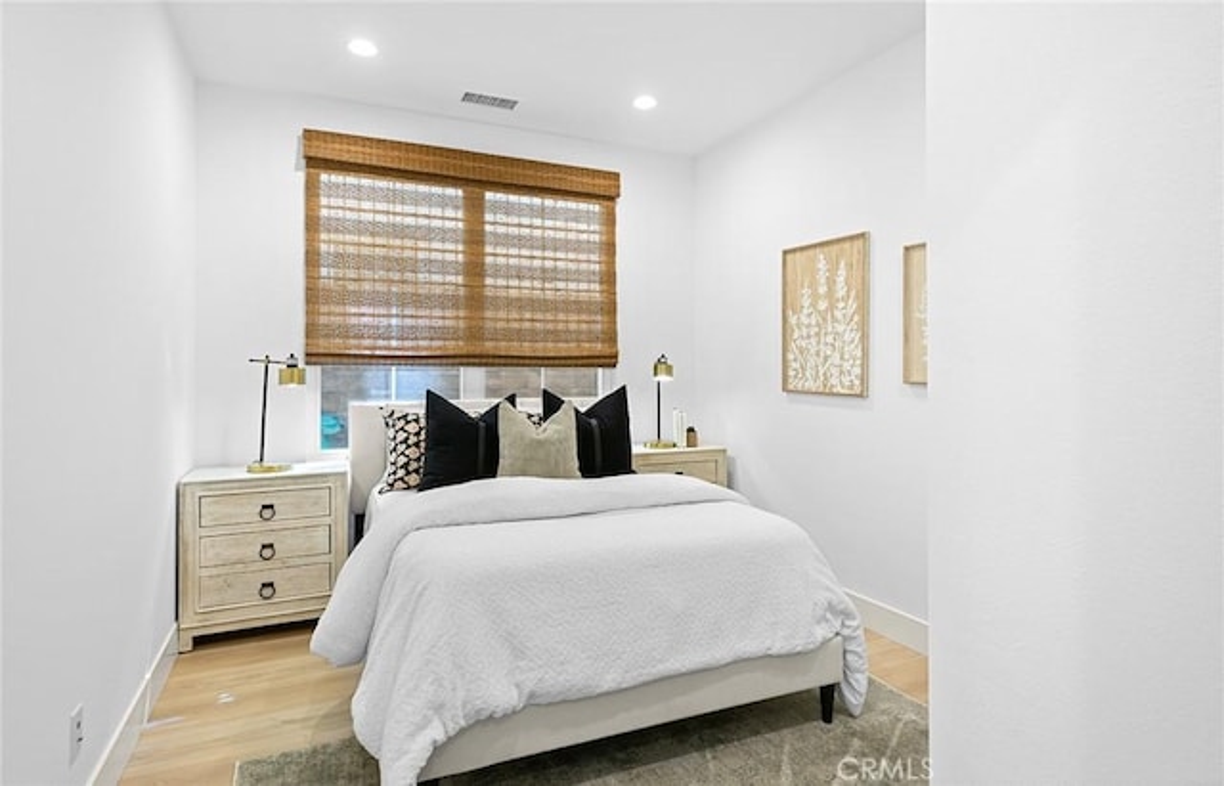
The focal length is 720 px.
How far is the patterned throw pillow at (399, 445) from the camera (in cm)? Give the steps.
Endpoints: (405, 409), (401, 491)
Real span ≈ 38.7 cm
Span in pixels = √((405 − 401)² + (491 − 409)²) = 82 px
Depth = focal length × real span ÷ span in pixels = 720 × 38.7 ÷ 82 = 339.8 cm
